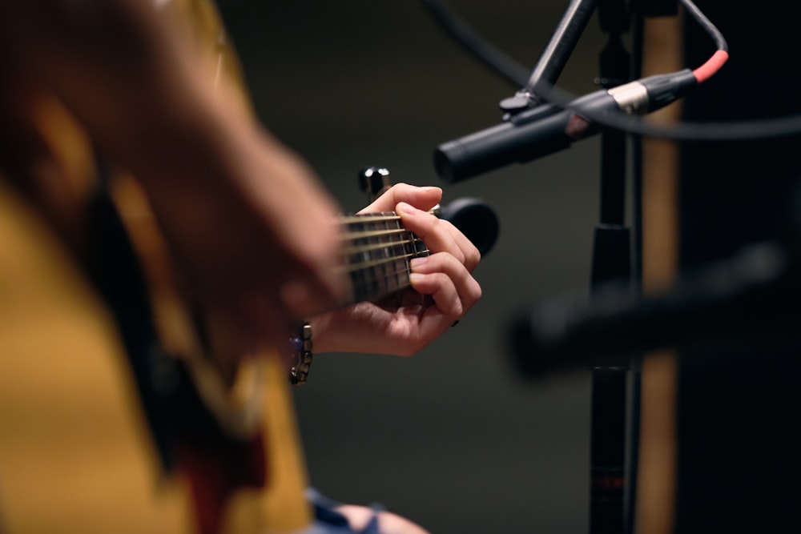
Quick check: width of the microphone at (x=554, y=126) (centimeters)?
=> About 2.6 cm.
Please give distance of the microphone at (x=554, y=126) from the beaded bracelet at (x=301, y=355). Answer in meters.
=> About 0.237 m.
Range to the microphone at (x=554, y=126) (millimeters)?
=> About 659 mm.
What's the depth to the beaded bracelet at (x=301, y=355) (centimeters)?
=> About 78.2 cm.
